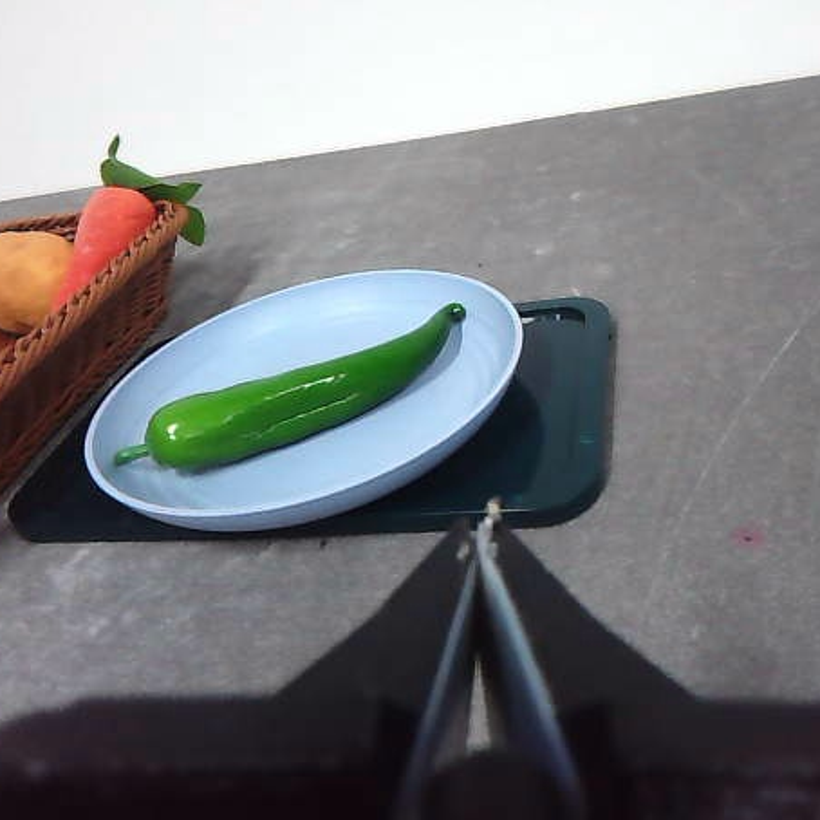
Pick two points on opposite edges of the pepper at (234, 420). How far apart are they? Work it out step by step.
Physical size ≈ 15.0 cm
Opposite edges: (116, 462), (440, 349)
Size in pixels = √((440 − 116)² + (462 − 349)²) = 343 px
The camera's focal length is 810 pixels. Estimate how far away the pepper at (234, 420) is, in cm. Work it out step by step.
Distance = focal length × physical size / size in pixels = 810 × 15.0 / 343 = 35.4 cm
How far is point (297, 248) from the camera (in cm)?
57.8
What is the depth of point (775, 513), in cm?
28.3
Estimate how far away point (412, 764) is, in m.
0.074
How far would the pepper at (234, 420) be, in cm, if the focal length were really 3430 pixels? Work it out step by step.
Distance = focal length × physical size / size in pixels = 3430 × 15.0 / 343 = 150.0 cm
